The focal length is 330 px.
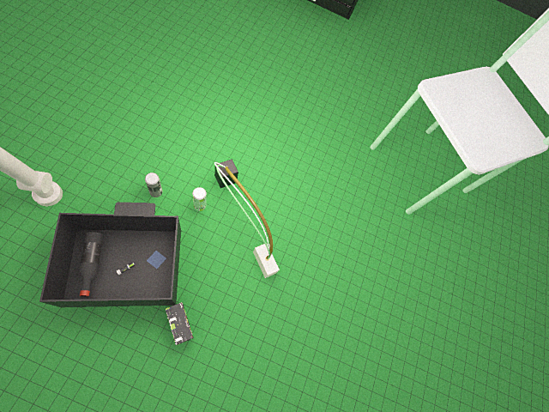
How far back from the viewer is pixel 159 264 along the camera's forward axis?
131.5cm

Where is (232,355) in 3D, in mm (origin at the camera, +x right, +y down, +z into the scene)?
(-158, 558, 1244)

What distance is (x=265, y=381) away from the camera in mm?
1233

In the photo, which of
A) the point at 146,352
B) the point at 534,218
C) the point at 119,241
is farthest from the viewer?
the point at 534,218

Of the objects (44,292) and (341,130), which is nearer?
(44,292)

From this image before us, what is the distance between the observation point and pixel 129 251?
1.317m

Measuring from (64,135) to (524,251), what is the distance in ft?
7.369

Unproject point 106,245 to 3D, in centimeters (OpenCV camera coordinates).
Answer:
(-65.7, 15.6, 130.8)

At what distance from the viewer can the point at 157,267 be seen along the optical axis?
1310mm

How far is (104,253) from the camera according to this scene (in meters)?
1.295

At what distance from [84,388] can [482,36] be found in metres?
2.981

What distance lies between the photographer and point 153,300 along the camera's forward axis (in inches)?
44.60

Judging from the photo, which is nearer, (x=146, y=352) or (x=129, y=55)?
(x=146, y=352)

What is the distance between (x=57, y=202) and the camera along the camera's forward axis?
133.3 centimetres

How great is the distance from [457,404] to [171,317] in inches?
46.28

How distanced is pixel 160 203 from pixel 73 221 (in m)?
0.326

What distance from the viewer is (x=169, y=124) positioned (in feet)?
5.163

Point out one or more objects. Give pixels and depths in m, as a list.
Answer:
- tile (156,259): 1.321 m
- box (179,324): 1.185 m
- bottle (90,260): 1.221 m
- can (153,184): 1.313 m
